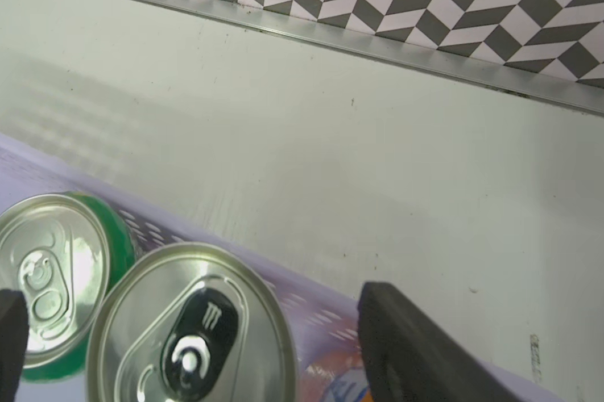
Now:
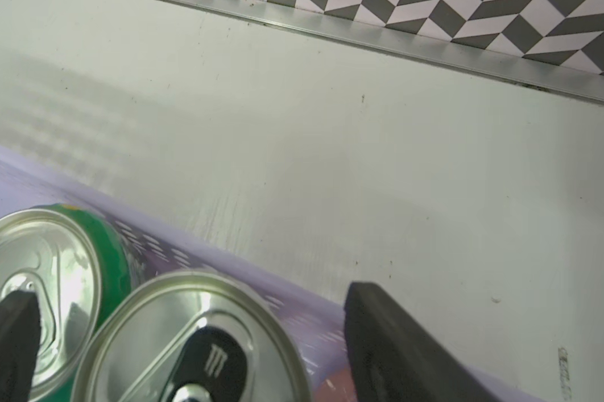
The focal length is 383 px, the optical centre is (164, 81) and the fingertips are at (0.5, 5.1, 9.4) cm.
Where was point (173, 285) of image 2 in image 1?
[175, 255]
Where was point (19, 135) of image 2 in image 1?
[26, 134]
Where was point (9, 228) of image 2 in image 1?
[27, 211]
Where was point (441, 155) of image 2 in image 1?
[426, 157]
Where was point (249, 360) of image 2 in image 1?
[240, 316]
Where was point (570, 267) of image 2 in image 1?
[544, 261]
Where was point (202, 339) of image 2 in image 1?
[199, 298]
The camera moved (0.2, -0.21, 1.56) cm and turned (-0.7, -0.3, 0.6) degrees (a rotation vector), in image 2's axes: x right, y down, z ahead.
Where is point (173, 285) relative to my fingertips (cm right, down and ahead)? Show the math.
Same point in image 1: (175, 255)
Lens distortion: small
Without the rotation = (175, 255) rotated by (0.7, 0.3, -0.6) degrees = (179, 249)
Shift in y = 249 − 285 = -36 px
Pixels from centre = 249 − 81 = 168 px
Depth = (focal length × move down − pixels from centre × move ahead) ÷ shift = (383 × (-0.21) − 168 × 1.56) ÷ (-36) = (-80.43 − 262.08) ÷ (-36) = -342.51 ÷ (-36) = 9.5 cm
Right of the camera ≈ 0.2 cm
Down from the camera ≈ 4.8 cm
From the fingertips = (right, down, depth) − fingertips = (0.2, 4.8, 9.5) − (0.5, 5.1, 9.4) = (-0.3, -0.3, 0.1) cm
Between the fingers? yes
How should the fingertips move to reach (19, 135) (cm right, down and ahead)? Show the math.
Same point in image 1: (26, 134)
Lens distortion: small
Without the rotation = (26, 134) rotated by (0.7, 0.3, -0.6) degrees = (29, 131)
Shift in x = 29 − 19 = 10 px
Pixels from centre = 29 − 164 = -135 px
Depth = (focal length × move right − pixels from centre × move ahead) ÷ shift = (383 × 0.2 − (-135) × 1.56) ÷ 10 = (76.6 − (-210.6)) ÷ 10 = 287.2 ÷ 10 = 28.7 cm
Right of the camera ≈ -11.0 cm
Down from the camera ≈ 3.9 cm
From the fingertips = (right, down, depth) − fingertips = (-11.0, 3.9, 28.7) − (0.5, 5.1, 9.4) = (-11.5, -1.2, 19.3) cm
Between the fingers? no
